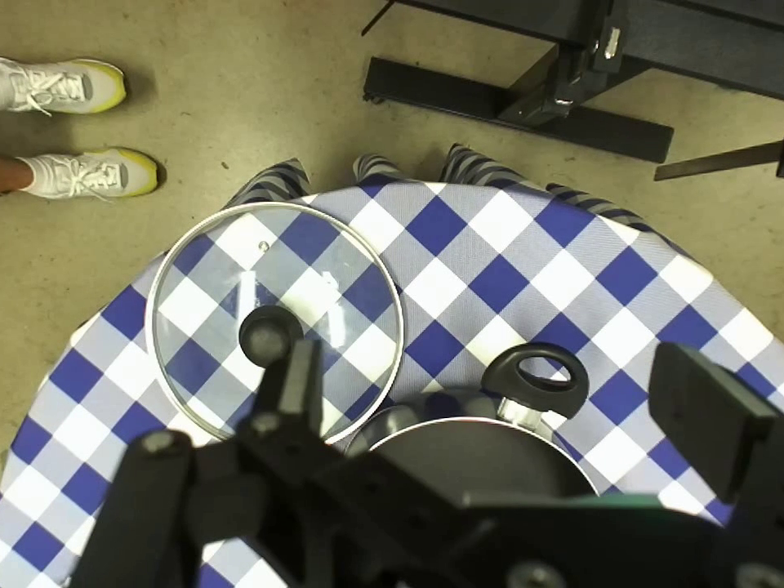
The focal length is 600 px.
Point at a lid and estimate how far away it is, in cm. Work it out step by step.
Location: (270, 278)
Edge pixels: (146, 316), (402, 326)
Size in pixels = sqrt((402 - 146)**2 + (326 - 316)**2) = 256 px
Physical size ~ 25.3 cm
Depth = focal length * physical size / size in pixels = 600 * 25.3 / 256 = 59.3 cm
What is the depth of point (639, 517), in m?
0.095
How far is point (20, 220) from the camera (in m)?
1.342
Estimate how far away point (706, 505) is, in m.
0.593
